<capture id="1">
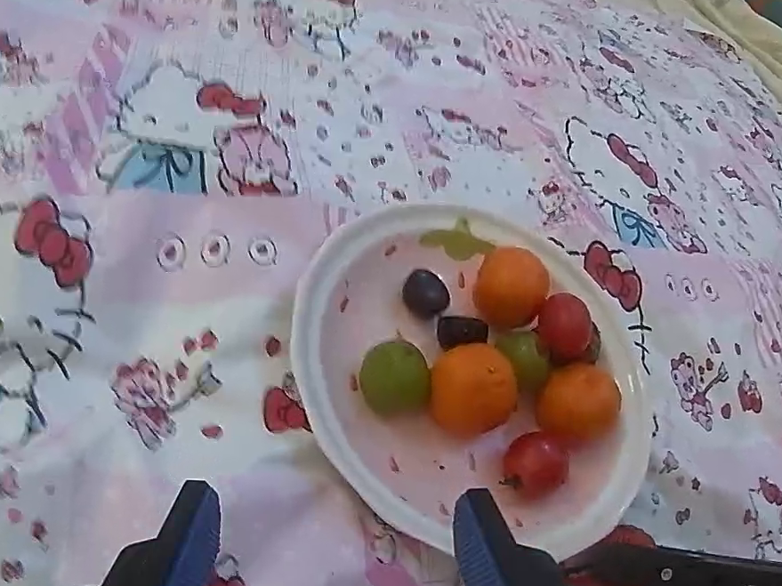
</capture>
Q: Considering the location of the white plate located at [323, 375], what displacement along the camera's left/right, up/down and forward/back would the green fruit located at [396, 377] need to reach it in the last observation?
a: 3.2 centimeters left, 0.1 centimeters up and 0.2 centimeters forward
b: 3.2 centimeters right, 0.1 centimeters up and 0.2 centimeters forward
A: a
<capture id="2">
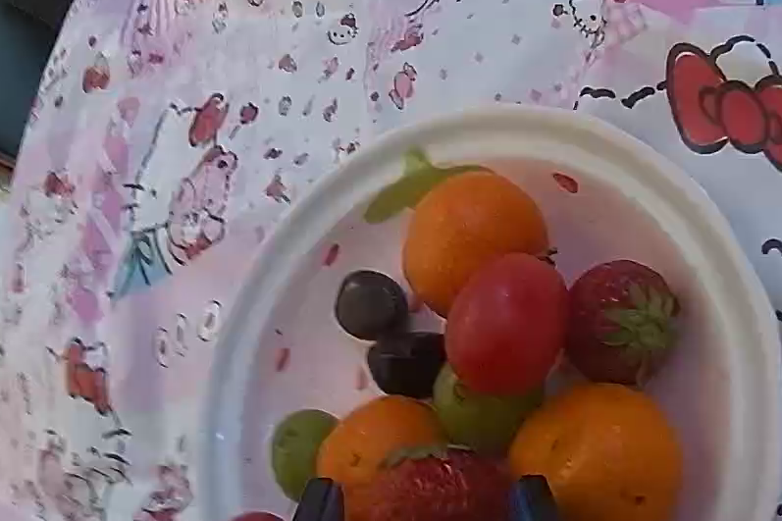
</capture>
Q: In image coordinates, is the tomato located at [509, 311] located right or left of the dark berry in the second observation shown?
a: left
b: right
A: b
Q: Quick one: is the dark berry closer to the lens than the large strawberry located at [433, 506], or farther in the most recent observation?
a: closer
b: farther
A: b
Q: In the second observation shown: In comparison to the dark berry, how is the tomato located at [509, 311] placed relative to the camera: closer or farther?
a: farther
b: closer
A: b
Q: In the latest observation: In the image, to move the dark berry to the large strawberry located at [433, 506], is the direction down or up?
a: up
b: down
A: b
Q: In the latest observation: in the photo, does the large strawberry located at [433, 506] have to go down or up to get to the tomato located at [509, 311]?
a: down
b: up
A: b
